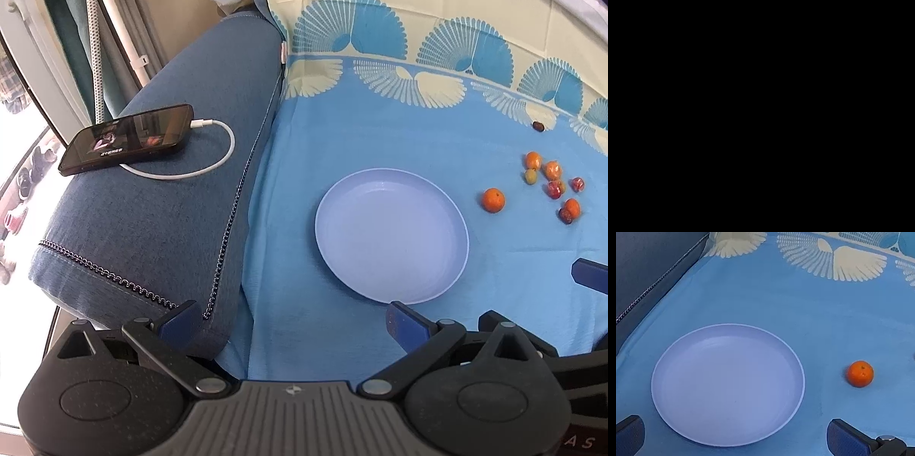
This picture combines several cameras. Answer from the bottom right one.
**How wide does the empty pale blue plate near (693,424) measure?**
19.9 cm.

